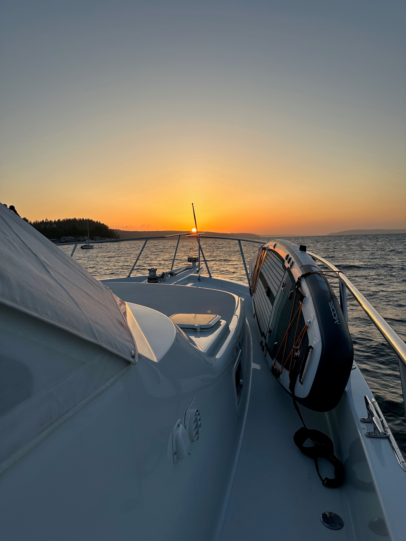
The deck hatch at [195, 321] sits 3.610 m from the camera.
